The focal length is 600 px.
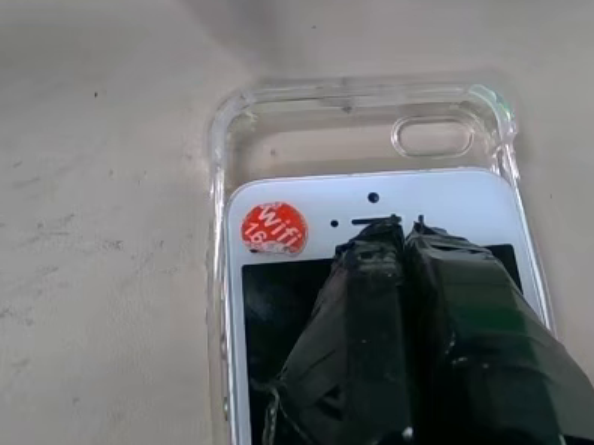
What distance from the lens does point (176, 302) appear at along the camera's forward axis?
4.13 inches

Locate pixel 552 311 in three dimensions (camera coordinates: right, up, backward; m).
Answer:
(0.047, -0.017, -0.107)

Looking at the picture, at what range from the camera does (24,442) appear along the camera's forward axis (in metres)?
0.098

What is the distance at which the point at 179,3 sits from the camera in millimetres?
118

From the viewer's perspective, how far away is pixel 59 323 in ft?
0.337

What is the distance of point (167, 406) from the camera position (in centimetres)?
10.0

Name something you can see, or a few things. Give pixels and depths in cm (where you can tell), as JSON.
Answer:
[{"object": "white smartphone", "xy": [469, 206], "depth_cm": 10.7}, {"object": "round red sticker", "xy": [272, 229], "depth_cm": 10.4}, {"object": "clear plastic phone case", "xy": [363, 128]}]

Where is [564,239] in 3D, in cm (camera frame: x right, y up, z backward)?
(5.2, -0.3, -11.2)

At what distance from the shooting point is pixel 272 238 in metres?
0.103

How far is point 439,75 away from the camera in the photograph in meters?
0.119

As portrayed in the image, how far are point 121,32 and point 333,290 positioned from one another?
69mm

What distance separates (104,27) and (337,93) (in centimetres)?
4.7

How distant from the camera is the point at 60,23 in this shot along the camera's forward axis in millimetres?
115

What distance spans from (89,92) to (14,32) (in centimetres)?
1.9

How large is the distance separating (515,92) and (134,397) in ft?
0.302
